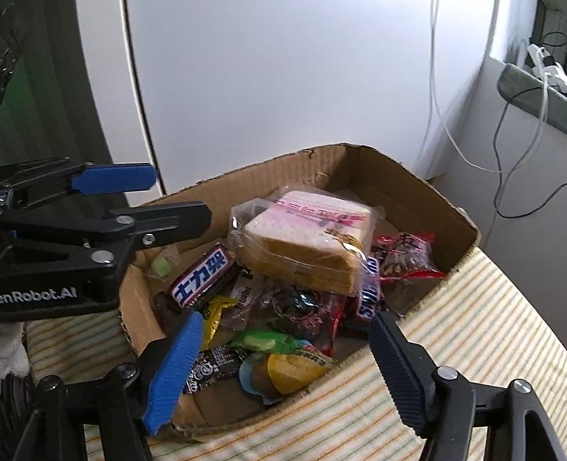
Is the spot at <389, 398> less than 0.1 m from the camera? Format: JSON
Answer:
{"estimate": false}
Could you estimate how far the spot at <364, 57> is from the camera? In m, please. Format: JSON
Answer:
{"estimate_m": 0.30}
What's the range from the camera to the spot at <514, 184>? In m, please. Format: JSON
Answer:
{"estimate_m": 0.44}
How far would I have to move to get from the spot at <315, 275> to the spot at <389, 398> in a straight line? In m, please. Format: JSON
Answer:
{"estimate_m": 0.11}
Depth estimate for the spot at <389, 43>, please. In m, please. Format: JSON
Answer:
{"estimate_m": 0.30}
